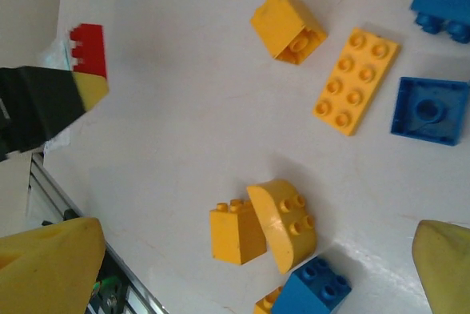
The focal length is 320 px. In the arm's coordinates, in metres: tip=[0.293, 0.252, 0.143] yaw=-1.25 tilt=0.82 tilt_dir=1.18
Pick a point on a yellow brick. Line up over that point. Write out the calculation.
Yellow brick: pixel (368, 55)
Spot straight below the gripper: (389, 180)
Offset right in the image ≈ -0.009 m
Offset up in the image ≈ 0.078 m
Image right, in the arm's axes = (cos(yaw), sin(yaw)) = (cos(-1.25), sin(-1.25)) = (0.315, -0.949)
Image up, in the arm's axes = (-sin(yaw), cos(yaw)) = (0.949, 0.315)
Move = offset right × image right + offset up × image up = -0.009 × (0.315, -0.949) + 0.078 × (0.949, 0.315) = (0.071, 0.033) m
Goal = tip + move = (0.293, 0.252) + (0.071, 0.033) = (0.364, 0.285) m
Distance to move = √(0.071² + 0.033²) = 0.078 m
Lined up before moving (within 0.02 m)? 0.078 ≥ 0.02, so no
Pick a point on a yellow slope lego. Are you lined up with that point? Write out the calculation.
Yellow slope lego: pixel (286, 223)
Spot straight below the gripper: (389, 180)
Offset right in the image ≈ -0.058 m
Offset up in the image ≈ -0.031 m
Image right, in the arm's axes = (cos(yaw), sin(yaw)) = (cos(-1.25), sin(-1.25)) = (0.315, -0.949)
Image up, in the arm's axes = (-sin(yaw), cos(yaw)) = (0.949, 0.315)
Move = offset right × image right + offset up × image up = -0.058 × (0.315, -0.949) + (-0.031) × (0.949, 0.315) = (-0.048, 0.045) m
Goal = tip + move = (0.293, 0.252) + (-0.048, 0.045) = (0.245, 0.297) m
Distance to move = √((-0.048)² + 0.045²) = 0.066 m
Lined up (within 0.02 m)? 0.066 ≥ 0.02, so no
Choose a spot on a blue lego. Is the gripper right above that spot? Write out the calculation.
Blue lego: pixel (430, 106)
Spot straight below the gripper: (389, 180)
Offset right in the image ≈ 0.026 m
Offset up in the image ≈ 0.044 m
Image right, in the arm's axes = (cos(yaw), sin(yaw)) = (cos(-1.25), sin(-1.25)) = (0.315, -0.949)
Image up, in the arm's axes = (-sin(yaw), cos(yaw)) = (0.949, 0.315)
Move = offset right × image right + offset up × image up = 0.026 × (0.315, -0.949) + 0.044 × (0.949, 0.315) = (0.050, -0.011) m
Goal = tip + move = (0.293, 0.252) + (0.050, -0.011) = (0.343, 0.241) m
Distance to move = √(0.050² + (-0.011)²) = 0.051 m
Lined up (within 0.02 m)? 0.051 ≥ 0.02, so no
